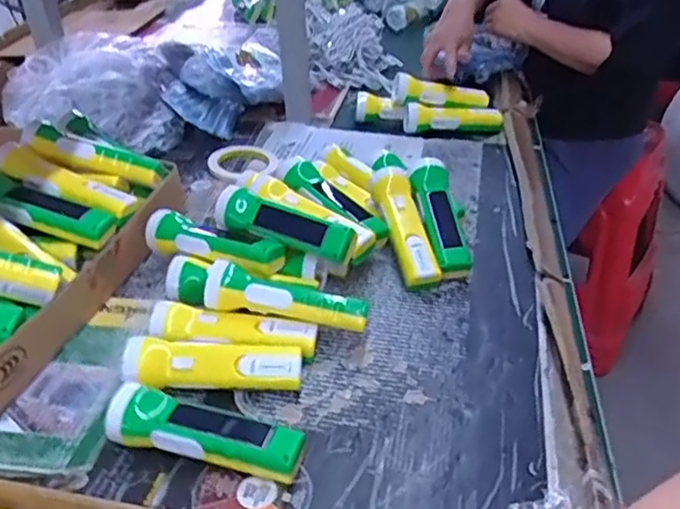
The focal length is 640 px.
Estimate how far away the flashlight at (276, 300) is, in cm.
64.8
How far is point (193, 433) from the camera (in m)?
0.531
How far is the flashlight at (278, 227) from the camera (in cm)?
71.3
